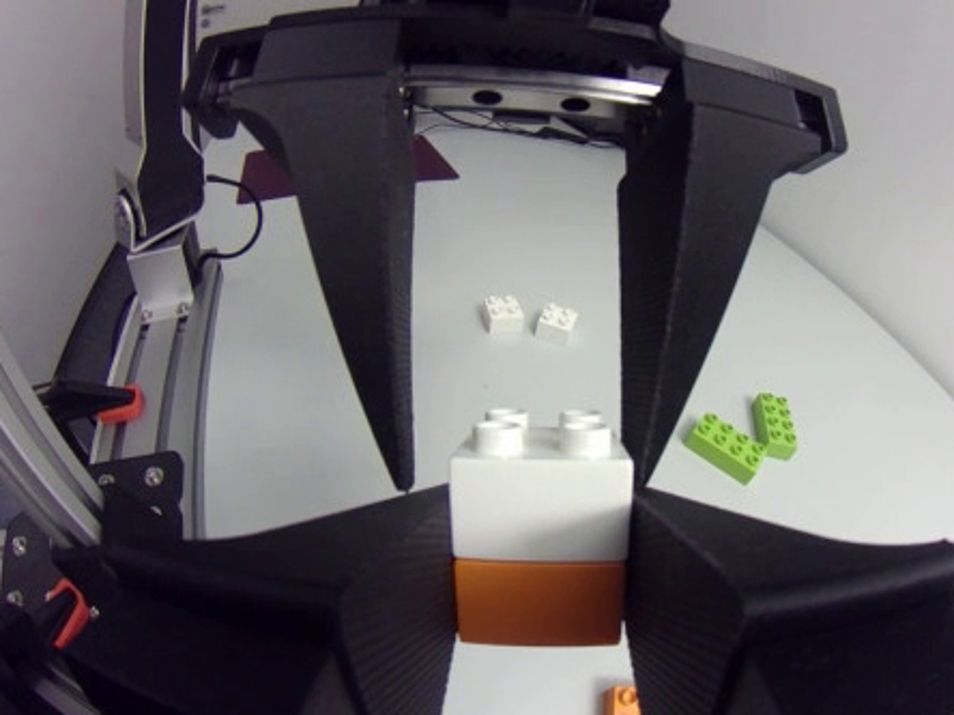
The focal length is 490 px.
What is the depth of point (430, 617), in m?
0.067
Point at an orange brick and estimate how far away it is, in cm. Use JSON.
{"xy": [531, 604], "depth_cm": 8.1}
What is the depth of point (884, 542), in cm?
34.0
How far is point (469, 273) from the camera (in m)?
0.521
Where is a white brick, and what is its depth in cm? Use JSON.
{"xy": [540, 501], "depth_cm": 8.0}
